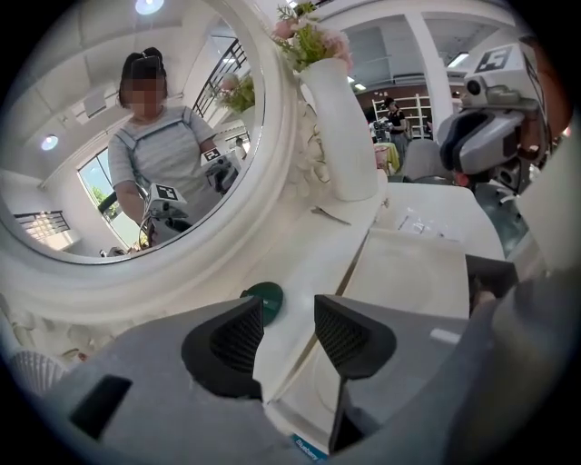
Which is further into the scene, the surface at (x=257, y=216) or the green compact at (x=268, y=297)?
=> The surface at (x=257, y=216)
